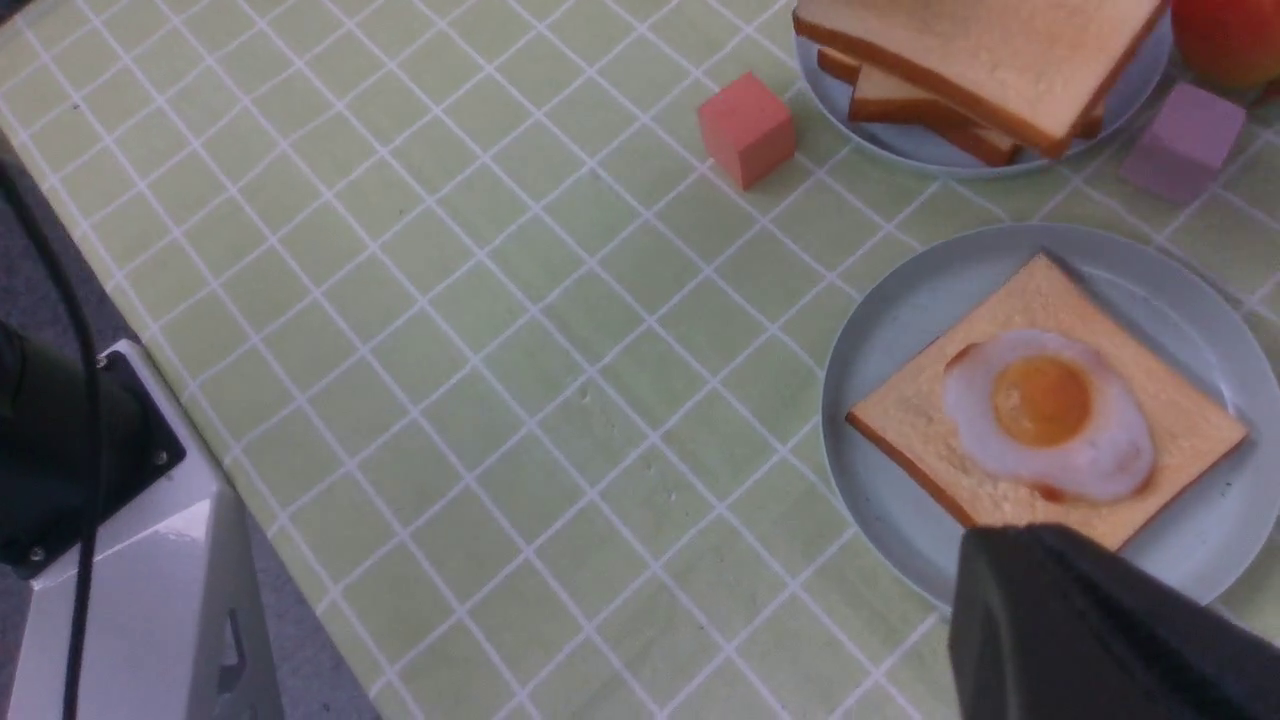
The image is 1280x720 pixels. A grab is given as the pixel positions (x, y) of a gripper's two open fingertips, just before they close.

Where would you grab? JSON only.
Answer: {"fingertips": [[1118, 137], [1236, 185]]}

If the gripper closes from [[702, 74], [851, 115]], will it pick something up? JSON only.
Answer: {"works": false, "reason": "slips"}

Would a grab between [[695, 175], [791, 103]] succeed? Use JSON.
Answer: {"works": true}

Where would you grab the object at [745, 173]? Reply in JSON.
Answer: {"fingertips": [[676, 118], [824, 167]]}

